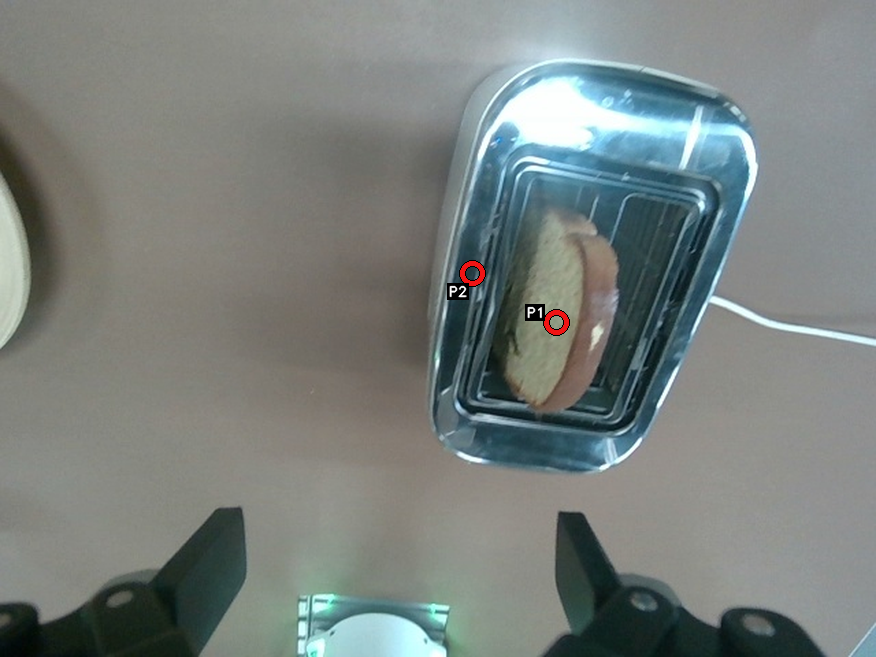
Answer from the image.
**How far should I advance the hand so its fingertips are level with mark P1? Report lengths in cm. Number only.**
11.5

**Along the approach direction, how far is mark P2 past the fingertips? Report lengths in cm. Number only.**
15.0

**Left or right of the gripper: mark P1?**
right

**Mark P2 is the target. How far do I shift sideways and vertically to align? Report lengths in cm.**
right 3.0, up 7.6

